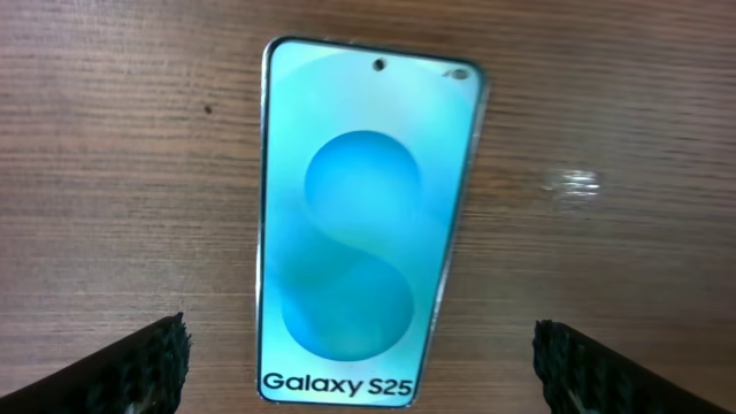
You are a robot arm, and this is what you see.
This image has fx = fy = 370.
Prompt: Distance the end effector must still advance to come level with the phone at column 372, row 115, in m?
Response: 0.052 m

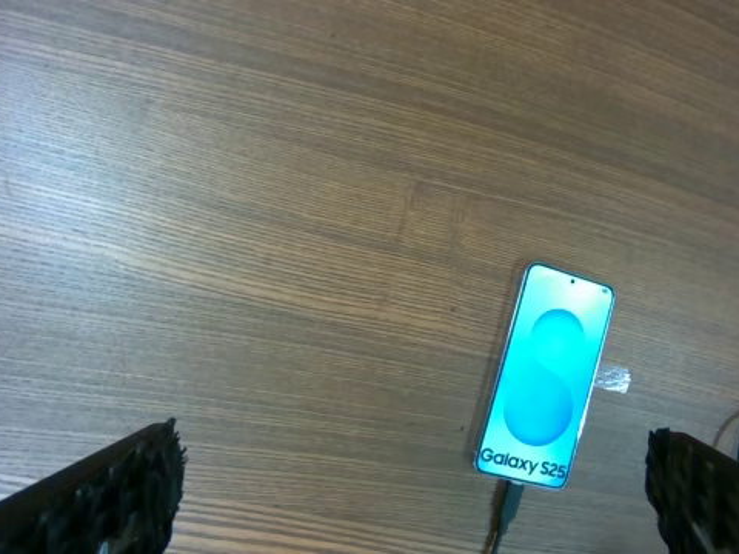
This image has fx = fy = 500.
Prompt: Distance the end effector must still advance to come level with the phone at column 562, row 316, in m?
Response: 0.228 m

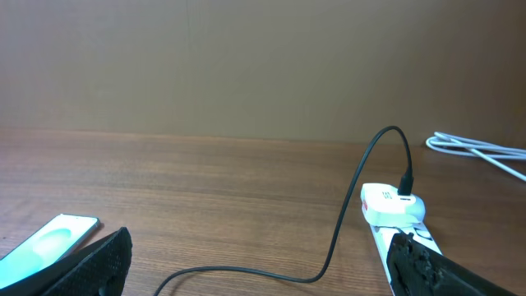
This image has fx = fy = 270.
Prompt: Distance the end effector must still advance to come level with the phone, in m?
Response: 0.185 m

